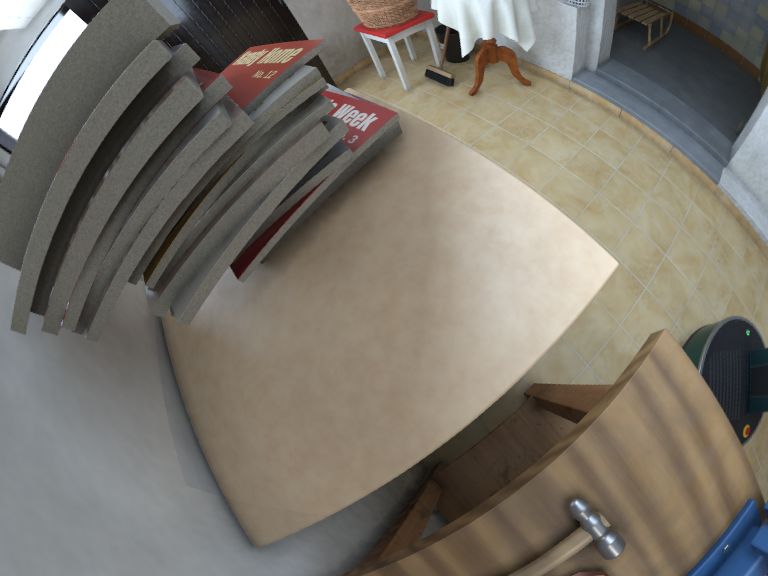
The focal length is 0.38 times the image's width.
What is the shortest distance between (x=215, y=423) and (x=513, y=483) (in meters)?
0.41

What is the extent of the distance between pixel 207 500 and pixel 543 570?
434 mm

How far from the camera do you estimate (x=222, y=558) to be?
0.726 ft

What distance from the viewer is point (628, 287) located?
941 mm

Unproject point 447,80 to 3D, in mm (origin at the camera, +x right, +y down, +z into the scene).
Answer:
(419, -1368, 1563)

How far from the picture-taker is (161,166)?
0.18m

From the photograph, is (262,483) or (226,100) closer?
(226,100)

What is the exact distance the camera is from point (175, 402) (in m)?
0.38

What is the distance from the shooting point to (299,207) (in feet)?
1.07

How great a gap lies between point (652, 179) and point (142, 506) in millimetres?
2058

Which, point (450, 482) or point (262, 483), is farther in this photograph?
point (450, 482)

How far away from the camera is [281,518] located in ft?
0.92

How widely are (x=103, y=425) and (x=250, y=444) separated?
215mm

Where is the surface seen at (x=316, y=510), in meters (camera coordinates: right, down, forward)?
(-0.080, 0.264, 0.271)

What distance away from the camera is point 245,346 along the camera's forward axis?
37.4cm

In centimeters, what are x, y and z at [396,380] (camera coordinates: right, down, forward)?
(1.3, 9.6, 29.5)

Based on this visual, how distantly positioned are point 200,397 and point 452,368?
38.3 centimetres

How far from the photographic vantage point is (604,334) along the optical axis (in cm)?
93.2

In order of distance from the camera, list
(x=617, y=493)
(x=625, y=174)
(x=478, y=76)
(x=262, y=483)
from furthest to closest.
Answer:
(x=478, y=76), (x=625, y=174), (x=262, y=483), (x=617, y=493)

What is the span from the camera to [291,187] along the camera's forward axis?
0.947 feet

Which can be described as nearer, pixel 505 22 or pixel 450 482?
pixel 450 482

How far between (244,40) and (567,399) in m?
2.24

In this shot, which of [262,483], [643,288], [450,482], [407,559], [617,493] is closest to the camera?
[617,493]
